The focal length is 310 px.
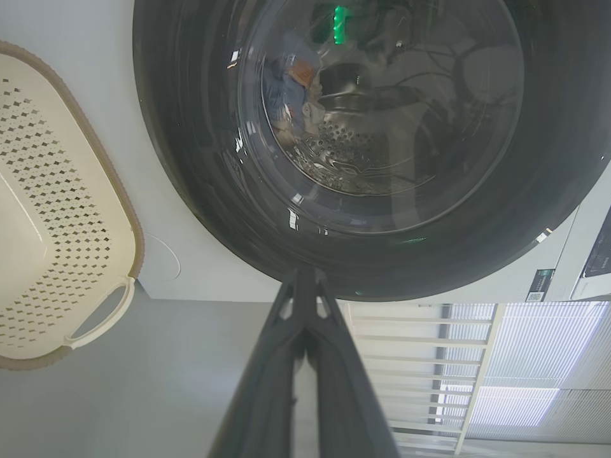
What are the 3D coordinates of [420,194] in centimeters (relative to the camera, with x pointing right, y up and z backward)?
(13.5, 4.0, -36.5)

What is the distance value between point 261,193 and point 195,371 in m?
0.556

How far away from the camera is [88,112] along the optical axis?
1.229 ft

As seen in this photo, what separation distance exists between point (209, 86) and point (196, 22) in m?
0.055

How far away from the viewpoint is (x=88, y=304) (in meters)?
0.381

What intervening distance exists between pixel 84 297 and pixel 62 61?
279 millimetres

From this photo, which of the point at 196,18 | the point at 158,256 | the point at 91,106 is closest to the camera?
the point at 196,18

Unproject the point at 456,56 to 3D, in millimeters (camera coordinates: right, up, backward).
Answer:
(145, 165, -288)

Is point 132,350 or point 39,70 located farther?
point 132,350

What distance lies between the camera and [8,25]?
1.082 ft

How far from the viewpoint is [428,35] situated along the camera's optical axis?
0.929 feet

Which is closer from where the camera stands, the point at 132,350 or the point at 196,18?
the point at 196,18

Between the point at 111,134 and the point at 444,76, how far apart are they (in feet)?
1.287

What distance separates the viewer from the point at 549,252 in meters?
0.369

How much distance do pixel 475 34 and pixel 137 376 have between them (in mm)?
706

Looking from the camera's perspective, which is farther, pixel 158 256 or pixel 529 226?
pixel 158 256

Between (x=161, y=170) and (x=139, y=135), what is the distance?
0.049 meters

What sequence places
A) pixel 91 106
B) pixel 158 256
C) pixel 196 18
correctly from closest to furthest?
1. pixel 196 18
2. pixel 91 106
3. pixel 158 256

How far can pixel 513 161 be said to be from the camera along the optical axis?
0.303 m

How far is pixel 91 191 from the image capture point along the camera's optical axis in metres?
0.401

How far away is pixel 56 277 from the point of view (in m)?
0.420

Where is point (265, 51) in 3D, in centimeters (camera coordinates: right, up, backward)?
(-4.0, 18.1, -31.3)

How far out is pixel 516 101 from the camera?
0.925ft
